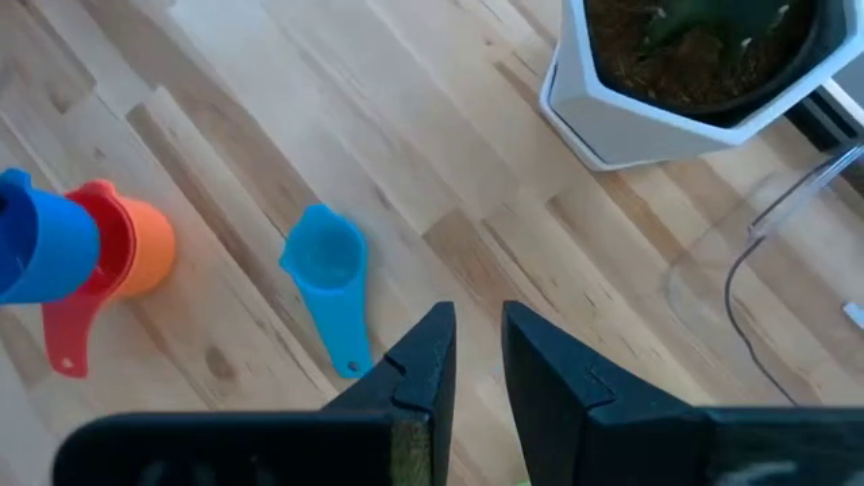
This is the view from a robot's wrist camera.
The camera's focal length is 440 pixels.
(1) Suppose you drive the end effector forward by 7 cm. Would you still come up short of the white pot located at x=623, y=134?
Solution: yes
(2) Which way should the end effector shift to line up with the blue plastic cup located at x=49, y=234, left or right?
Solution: left
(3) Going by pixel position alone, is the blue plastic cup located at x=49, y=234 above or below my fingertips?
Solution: above
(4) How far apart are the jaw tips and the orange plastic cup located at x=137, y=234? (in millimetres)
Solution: around 314 mm
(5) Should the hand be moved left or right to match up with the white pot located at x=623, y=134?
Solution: right
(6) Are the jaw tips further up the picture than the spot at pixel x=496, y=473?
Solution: yes
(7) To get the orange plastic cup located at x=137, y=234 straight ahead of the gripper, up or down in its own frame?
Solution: down
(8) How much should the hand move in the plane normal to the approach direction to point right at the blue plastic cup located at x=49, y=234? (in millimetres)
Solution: left 242 mm; down 28 mm
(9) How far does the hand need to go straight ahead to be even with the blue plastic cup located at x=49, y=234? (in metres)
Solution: around 0.145 m
